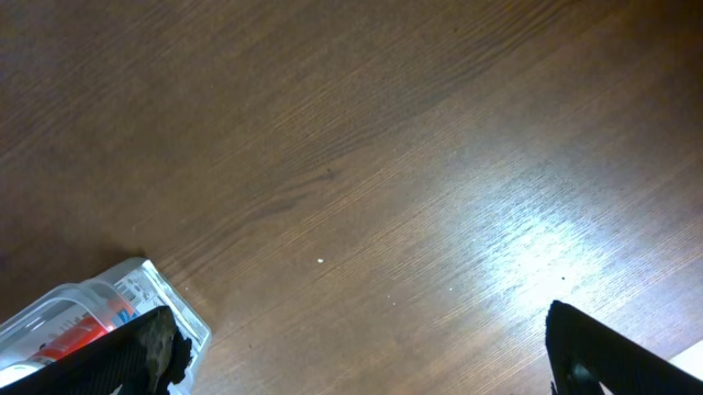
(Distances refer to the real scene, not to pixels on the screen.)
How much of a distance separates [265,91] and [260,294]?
19.3 cm

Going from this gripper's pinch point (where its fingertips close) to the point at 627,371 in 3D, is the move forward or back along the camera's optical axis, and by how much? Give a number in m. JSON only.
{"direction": "back", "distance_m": 0.032}

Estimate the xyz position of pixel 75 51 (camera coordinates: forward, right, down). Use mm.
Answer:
(298, -231, -123)

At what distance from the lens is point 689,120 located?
0.34 meters

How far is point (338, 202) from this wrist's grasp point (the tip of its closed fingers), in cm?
24.4

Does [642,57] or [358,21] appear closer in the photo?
[358,21]

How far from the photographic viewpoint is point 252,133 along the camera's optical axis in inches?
12.60

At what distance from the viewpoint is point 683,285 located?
1.235 feet

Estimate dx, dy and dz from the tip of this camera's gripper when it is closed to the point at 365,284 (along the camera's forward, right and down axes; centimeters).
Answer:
(26.0, 1.7, 5.3)

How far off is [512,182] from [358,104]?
16.6 centimetres

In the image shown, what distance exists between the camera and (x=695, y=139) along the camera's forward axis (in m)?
0.35

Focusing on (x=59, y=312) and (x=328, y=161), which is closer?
(x=59, y=312)

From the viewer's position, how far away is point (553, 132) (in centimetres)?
33.7

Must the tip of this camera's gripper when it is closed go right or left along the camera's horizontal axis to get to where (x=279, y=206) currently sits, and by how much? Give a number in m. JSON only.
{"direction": "left", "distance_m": 0.064}

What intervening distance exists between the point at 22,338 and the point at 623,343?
32.1 centimetres

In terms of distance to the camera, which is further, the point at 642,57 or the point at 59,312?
the point at 642,57

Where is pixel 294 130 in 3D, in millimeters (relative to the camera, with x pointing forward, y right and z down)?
(322, -48, -60)

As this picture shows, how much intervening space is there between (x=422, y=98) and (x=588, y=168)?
0.18 meters

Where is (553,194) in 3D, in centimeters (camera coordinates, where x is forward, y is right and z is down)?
(34.8, 20.1, -0.1)

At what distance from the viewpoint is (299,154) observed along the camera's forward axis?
1.071ft

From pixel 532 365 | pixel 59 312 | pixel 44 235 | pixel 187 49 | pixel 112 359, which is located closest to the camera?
pixel 112 359

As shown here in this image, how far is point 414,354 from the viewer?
1.224 ft

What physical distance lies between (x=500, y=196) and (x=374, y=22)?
20.0 centimetres

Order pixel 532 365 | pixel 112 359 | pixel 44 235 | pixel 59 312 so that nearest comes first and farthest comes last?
pixel 112 359 → pixel 59 312 → pixel 44 235 → pixel 532 365

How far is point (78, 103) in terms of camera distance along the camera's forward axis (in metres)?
0.31

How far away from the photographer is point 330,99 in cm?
31.9

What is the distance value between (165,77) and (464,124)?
269 mm
